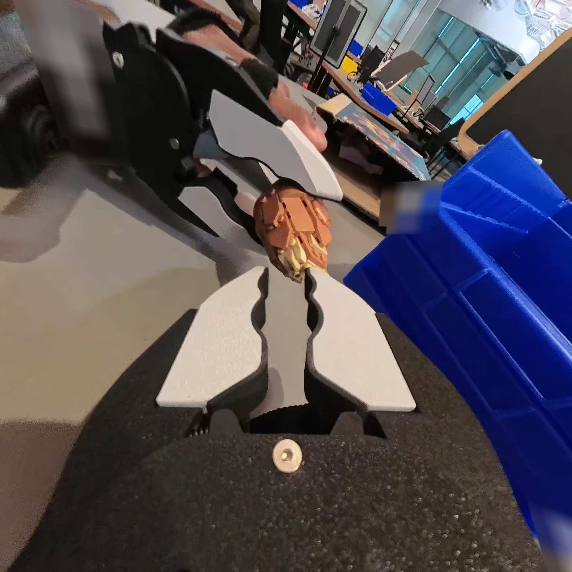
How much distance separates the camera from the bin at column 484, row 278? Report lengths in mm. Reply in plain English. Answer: From the viewpoint of this photo, the bin at column 484, row 278 is 151 mm away.
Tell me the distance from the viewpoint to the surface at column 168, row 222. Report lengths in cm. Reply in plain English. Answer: Seen from the camera, the surface at column 168, row 222 lies at a depth of 21.8 cm.
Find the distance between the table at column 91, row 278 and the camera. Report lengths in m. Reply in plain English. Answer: Measured from the camera, the table at column 91, row 278 is 0.162 m away.
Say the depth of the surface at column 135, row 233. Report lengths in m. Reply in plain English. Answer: Relative to the camera, the surface at column 135, row 233 sits at a depth of 0.196 m.
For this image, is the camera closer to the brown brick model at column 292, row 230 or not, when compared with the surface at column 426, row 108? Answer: Yep
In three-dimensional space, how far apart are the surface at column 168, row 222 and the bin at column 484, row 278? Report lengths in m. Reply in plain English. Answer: The estimated distance from the bin at column 484, row 278 to the surface at column 168, row 222 is 0.243 m.
